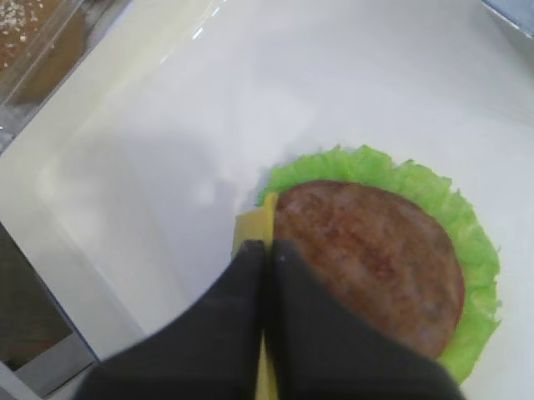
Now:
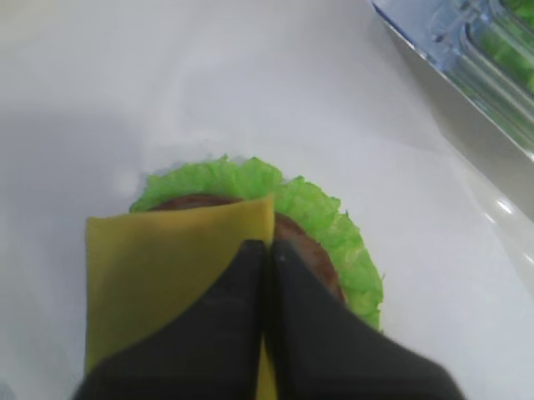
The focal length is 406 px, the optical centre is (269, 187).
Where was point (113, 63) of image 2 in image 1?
[233, 74]
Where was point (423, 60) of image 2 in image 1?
[528, 38]
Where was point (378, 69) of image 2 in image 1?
[482, 52]
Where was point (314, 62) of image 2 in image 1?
[415, 53]
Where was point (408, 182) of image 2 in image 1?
[519, 160]
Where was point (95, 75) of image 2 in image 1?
[219, 86]
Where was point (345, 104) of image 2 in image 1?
[450, 89]
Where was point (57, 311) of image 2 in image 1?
[200, 285]
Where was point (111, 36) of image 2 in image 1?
[230, 51]
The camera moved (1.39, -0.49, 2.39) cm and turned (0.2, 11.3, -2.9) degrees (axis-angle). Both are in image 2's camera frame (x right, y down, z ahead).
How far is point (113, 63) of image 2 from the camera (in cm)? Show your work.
Match in image 1: (233, 74)
Lens distortion: small
Corrected for the turn = (233, 74) rotated by (-0.2, -11.3, 2.9) degrees = (156, 68)
Parallax in x = 156 - 113 = 43 px
Pixels from centre = 156 - 269 = -113 px
Depth = (focal length × move right - pixels from centre × move ahead) / parallax = (406 × 1.39 - (-113) × 2.39) / 43 = (564.34 - (-270.07)) / 43 = 834.41 / 43 = 19.4 cm
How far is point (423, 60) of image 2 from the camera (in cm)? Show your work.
Match in image 1: (528, 38)
Lens distortion: small
Corrected for the turn = (528, 38) rotated by (-0.2, -11.3, 2.9) degrees = (433, 64)
Parallax in x = 433 - 423 = 10 px
Pixels from centre = 433 - 269 = 164 px
Depth = (focal length × move right - pixels from centre × move ahead) / parallax = (406 × 1.39 - 164 × 2.39) / 10 = (564.34 - 391.96) / 10 = 172.38 / 10 = 17.2 cm
